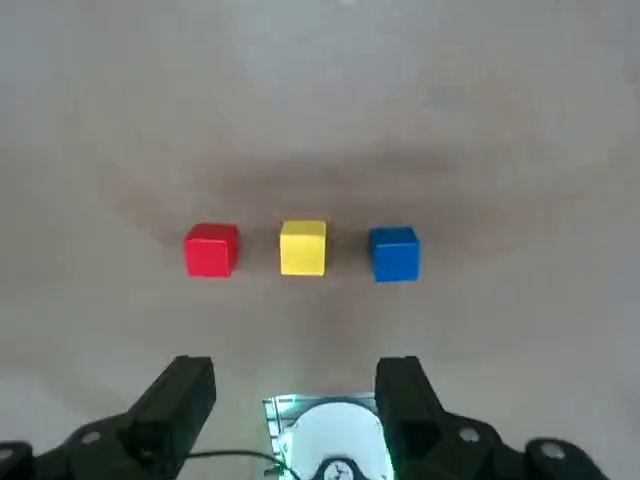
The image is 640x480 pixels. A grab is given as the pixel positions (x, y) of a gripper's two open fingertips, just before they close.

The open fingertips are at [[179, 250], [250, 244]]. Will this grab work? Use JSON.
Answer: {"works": true}

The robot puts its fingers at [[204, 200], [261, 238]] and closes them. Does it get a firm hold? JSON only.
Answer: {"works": false, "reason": "slips"}

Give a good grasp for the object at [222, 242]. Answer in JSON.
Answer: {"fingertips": [[185, 228], [241, 264]]}

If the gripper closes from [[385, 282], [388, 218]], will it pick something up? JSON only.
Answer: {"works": true}

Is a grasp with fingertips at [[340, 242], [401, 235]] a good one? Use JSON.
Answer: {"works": false, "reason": "finger_hits_object"}

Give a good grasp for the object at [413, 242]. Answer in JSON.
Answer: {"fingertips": [[362, 252], [423, 249]]}

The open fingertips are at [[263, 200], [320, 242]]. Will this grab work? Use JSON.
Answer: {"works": false, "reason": "finger_hits_object"}

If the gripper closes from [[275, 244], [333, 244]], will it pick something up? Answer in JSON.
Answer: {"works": true}

